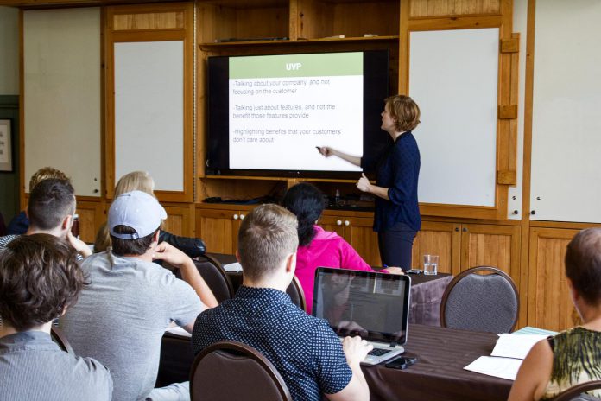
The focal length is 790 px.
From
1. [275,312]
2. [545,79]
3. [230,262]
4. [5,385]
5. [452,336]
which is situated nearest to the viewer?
[5,385]

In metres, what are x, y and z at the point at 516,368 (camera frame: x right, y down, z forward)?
(0.64, 0.49, 2.32)

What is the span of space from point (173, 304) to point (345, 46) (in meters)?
3.88

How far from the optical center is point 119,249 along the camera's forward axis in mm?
2520

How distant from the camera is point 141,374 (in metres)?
2.42

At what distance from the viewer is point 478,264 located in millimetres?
5285

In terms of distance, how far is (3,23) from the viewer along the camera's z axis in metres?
7.11

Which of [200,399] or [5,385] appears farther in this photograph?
[200,399]

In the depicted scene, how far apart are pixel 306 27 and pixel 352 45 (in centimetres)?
38

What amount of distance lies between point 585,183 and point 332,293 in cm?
293

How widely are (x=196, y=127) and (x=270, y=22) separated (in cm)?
108

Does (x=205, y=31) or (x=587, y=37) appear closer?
(x=587, y=37)

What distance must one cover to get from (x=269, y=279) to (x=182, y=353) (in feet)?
2.90

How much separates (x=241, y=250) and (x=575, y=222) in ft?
11.4

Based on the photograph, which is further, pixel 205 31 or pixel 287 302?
pixel 205 31

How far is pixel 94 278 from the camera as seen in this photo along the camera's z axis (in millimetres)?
2436

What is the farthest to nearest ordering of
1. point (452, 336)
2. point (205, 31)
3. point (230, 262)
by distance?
point (205, 31)
point (230, 262)
point (452, 336)

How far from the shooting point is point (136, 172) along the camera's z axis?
3.86 meters

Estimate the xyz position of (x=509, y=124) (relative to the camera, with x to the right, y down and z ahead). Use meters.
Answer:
(1.34, -0.49, 5.08)

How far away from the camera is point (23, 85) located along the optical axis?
6.66 metres

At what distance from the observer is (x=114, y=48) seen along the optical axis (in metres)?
6.24

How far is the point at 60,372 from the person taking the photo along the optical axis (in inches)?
66.0

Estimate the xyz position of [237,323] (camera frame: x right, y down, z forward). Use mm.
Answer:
(-164, 317, 2039)
